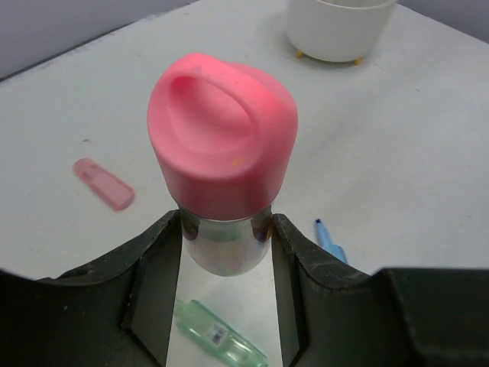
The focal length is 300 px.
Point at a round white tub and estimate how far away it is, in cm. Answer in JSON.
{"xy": [339, 27], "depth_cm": 39.0}
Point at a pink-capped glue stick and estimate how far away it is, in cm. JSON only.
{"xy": [222, 157], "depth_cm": 7.3}
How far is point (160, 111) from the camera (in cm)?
7.7
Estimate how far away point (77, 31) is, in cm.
48.7
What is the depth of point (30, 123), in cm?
38.5
